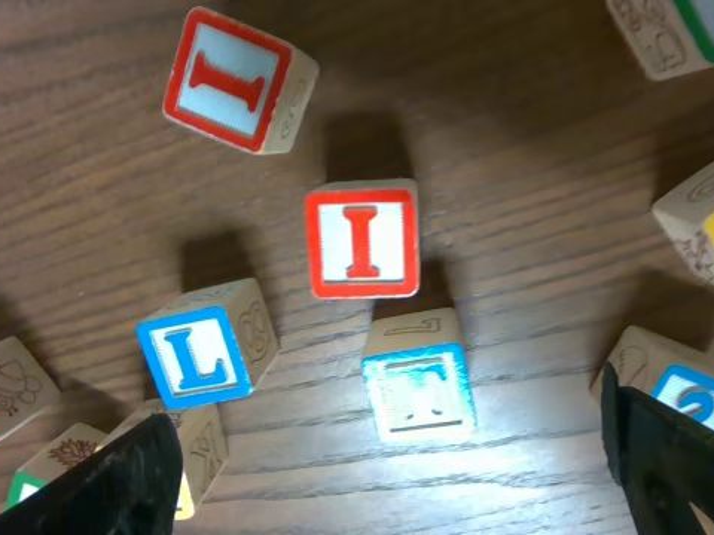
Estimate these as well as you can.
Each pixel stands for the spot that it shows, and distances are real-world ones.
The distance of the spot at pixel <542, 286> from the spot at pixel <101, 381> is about 16.8 centimetres.
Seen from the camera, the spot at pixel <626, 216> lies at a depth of 15.0 centimetres.
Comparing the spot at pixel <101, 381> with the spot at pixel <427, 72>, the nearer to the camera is the spot at pixel <427, 72>.
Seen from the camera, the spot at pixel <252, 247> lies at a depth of 16.9 centimetres.
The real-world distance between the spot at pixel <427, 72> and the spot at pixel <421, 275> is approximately 6.5 centimetres.
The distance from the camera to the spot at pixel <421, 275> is 16.4 centimetres.
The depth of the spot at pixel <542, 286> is 15.9 centimetres.
